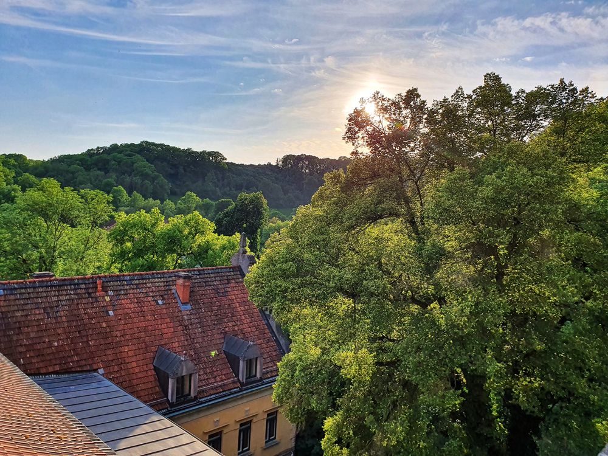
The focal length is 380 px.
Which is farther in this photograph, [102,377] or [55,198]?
[55,198]

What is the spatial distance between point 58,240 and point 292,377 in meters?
19.5

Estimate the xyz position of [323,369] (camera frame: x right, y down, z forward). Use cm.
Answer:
(59, 434, 1173)

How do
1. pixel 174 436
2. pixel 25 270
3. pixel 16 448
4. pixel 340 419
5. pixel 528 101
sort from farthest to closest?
pixel 25 270, pixel 528 101, pixel 340 419, pixel 174 436, pixel 16 448

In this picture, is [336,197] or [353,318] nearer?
[353,318]

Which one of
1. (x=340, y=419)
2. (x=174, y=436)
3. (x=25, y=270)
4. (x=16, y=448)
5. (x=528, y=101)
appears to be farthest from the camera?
(x=25, y=270)

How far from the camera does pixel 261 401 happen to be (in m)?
15.7

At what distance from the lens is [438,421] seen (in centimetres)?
1009

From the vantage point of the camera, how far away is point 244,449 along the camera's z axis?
15352 millimetres

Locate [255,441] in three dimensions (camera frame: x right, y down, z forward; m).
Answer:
(-2.00, 8.69, 15.58)

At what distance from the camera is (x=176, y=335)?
15125 mm

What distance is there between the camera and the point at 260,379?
15820 millimetres

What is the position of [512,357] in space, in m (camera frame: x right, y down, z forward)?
(5.31, 3.29, 9.72)

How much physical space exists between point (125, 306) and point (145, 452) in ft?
25.0

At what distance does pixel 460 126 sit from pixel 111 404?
508 inches

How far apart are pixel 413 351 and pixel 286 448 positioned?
33.2 ft

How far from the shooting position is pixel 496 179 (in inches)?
382

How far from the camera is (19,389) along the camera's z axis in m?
6.83

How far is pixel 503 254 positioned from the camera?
32.1ft

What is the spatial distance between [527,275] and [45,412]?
10.2 meters

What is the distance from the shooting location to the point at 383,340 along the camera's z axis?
37.2ft

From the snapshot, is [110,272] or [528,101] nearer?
[528,101]

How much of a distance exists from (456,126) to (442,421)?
28.2 ft
